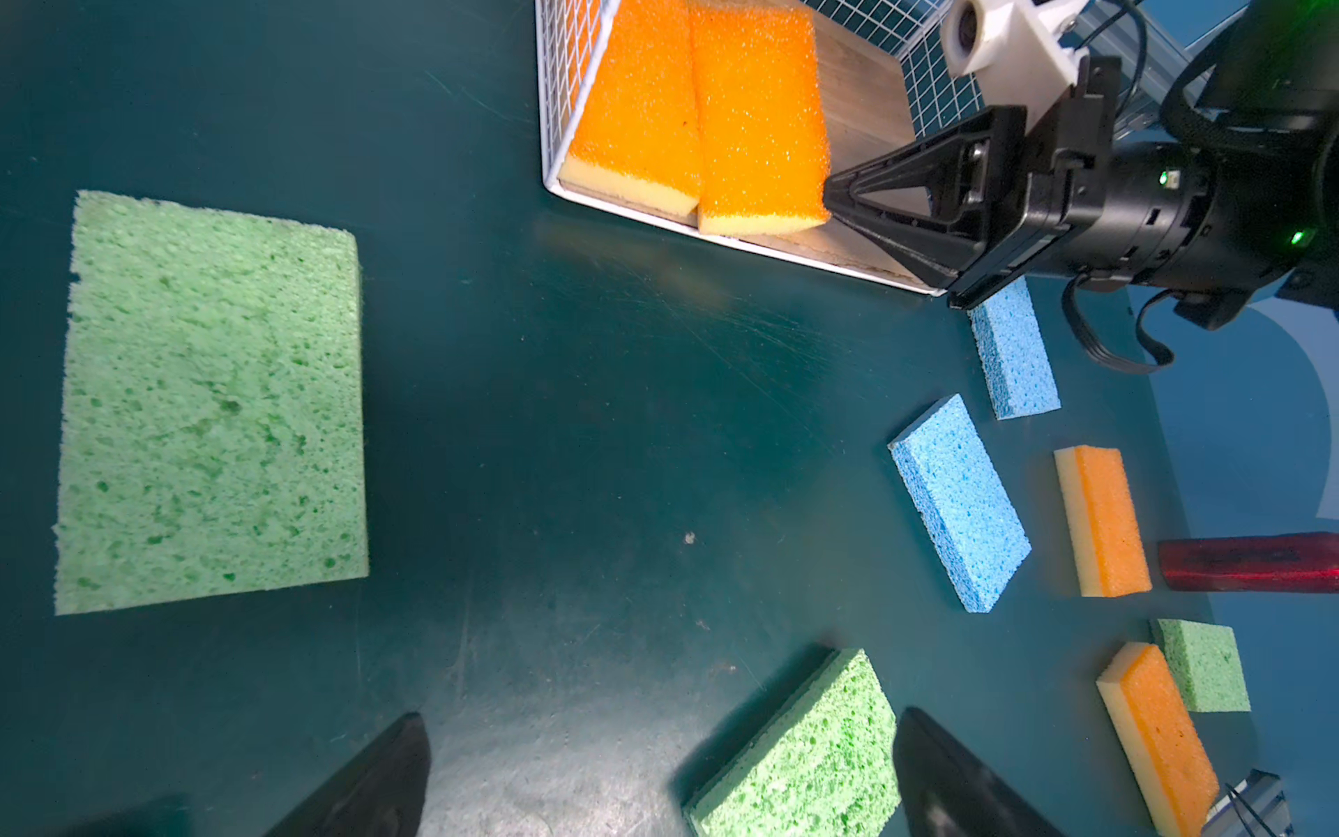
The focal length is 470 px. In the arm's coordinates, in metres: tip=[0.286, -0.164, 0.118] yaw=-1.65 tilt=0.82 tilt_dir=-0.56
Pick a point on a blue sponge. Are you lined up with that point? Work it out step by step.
Blue sponge: pixel (941, 457)
Where the gripper would land if lowered straight down: (537, 657)
Error right in the picture ~ 0.251 m
Error up in the picture ~ 0.097 m
Picture right, in the arm's axes = (cos(yaw), sin(yaw)) = (cos(-1.65), sin(-1.65)) = (-0.079, -0.997)
Picture up, in the arm's axes = (-sin(yaw), cos(yaw)) = (0.997, -0.079)
Move = error right * picture right + error up * picture up = 0.251 * (-0.079, -0.997) + 0.097 * (0.997, -0.079) = (0.077, -0.258) m
New position = tip + move = (0.286, -0.164) + (0.077, -0.258) = (0.363, -0.422) m
Length of the move = sqrt(0.077**2 + (-0.258)**2) = 0.269 m
Lined up (within 0.02 m)? 0.269 >= 0.02, so no
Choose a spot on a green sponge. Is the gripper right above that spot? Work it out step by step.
Green sponge: pixel (211, 446)
Where the gripper would land if lowered straight down: (537, 657)
Error right in the picture ~ -0.104 m
Error up in the picture ~ 0.065 m
Picture right, in the arm's axes = (cos(yaw), sin(yaw)) = (cos(-1.65), sin(-1.65)) = (-0.079, -0.997)
Picture up, in the arm's axes = (-sin(yaw), cos(yaw)) = (0.997, -0.079)
Move = error right * picture right + error up * picture up = -0.104 * (-0.079, -0.997) + 0.065 * (0.997, -0.079) = (0.073, 0.099) m
New position = tip + move = (0.286, -0.164) + (0.073, 0.099) = (0.359, -0.065) m
Length of the move = sqrt(0.073**2 + 0.099**2) = 0.123 m
Lined up (within 0.02 m)? 0.123 >= 0.02, so no
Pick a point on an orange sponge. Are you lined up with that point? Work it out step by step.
Orange sponge: pixel (755, 62)
Where the gripper would land if lowered straight down: (537, 657)
Error right in the picture ~ 0.093 m
Error up in the picture ~ 0.283 m
Picture right, in the arm's axes = (cos(yaw), sin(yaw)) = (cos(-1.65), sin(-1.65)) = (-0.079, -0.997)
Picture up, in the arm's axes = (-sin(yaw), cos(yaw)) = (0.997, -0.079)
Move = error right * picture right + error up * picture up = 0.093 * (-0.079, -0.997) + 0.283 * (0.997, -0.079) = (0.275, -0.115) m
New position = tip + move = (0.286, -0.164) + (0.275, -0.115) = (0.561, -0.279) m
Length of the move = sqrt(0.275**2 + (-0.115)**2) = 0.298 m
Lined up (within 0.02 m)? 0.298 >= 0.02, so no
